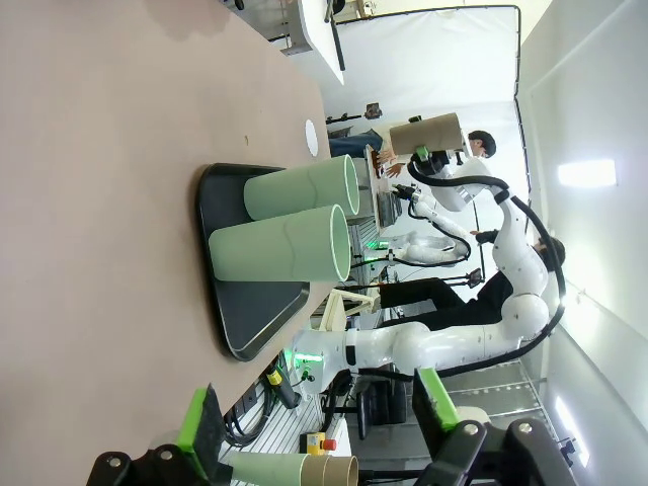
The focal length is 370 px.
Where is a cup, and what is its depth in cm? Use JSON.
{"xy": [300, 247], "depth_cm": 36.8}
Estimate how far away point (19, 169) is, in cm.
18.4
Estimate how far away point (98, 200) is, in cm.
26.1
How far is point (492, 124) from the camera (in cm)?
379.3
